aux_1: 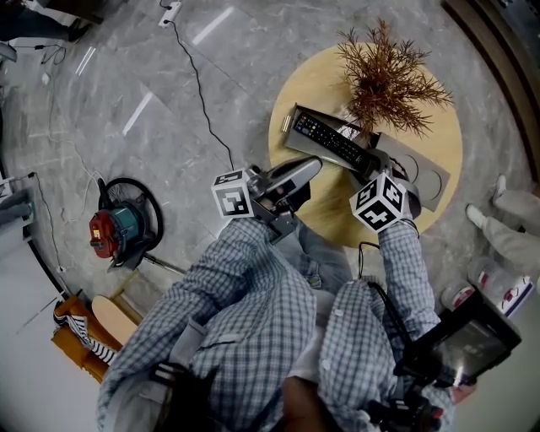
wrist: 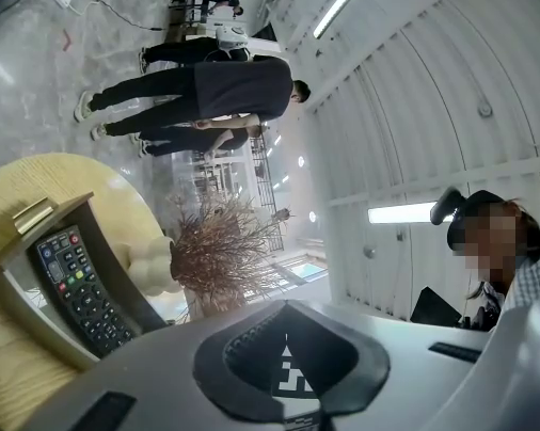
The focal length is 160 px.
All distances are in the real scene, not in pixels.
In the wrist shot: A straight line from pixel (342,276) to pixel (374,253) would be 1.29 m long.
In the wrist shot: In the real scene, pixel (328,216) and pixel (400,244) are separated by 1.28 m, point to point.
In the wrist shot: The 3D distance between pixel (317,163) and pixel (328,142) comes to 0.43 m.
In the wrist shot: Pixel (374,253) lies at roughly 1.65 m from the camera.
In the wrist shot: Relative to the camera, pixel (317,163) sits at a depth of 2.71 m.
